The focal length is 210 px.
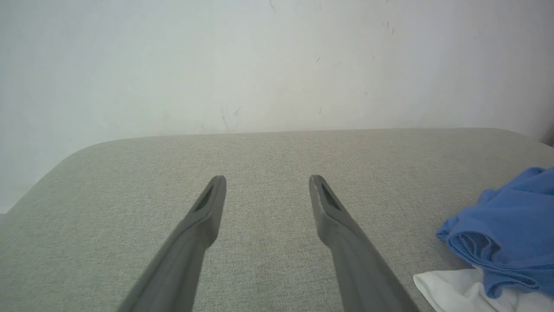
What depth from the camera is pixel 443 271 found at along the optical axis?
0.188 m

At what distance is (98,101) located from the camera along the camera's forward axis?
1.649ft

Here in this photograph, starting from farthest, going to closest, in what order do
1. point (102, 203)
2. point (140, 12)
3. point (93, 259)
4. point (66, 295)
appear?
point (140, 12) → point (102, 203) → point (93, 259) → point (66, 295)

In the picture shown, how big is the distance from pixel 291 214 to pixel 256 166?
0.104 metres

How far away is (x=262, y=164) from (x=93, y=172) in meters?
0.258

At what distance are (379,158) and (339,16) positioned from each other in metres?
0.347

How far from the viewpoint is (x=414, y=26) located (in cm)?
51.4

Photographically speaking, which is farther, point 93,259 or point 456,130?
point 456,130

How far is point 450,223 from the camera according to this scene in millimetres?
221

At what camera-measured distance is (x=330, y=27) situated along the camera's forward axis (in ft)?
1.609

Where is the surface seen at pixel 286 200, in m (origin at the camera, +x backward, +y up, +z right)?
(-0.253, -0.060, 0.013)

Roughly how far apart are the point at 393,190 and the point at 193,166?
27.9 cm

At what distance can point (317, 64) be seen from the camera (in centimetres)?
53.0

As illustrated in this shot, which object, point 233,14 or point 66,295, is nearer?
point 66,295

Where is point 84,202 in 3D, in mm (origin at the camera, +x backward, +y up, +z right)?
(-260, -66, -238)

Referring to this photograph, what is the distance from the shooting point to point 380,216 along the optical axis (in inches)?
9.31

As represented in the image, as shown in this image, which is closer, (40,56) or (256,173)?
(256,173)

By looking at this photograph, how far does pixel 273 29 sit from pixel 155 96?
0.321m

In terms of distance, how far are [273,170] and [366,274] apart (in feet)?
0.824

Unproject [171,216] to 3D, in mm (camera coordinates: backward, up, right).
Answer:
(-234, -74, -114)

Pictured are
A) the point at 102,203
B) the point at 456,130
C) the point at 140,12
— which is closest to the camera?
the point at 102,203

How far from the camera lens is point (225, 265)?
189 mm

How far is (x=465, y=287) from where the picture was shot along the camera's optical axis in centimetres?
17.7
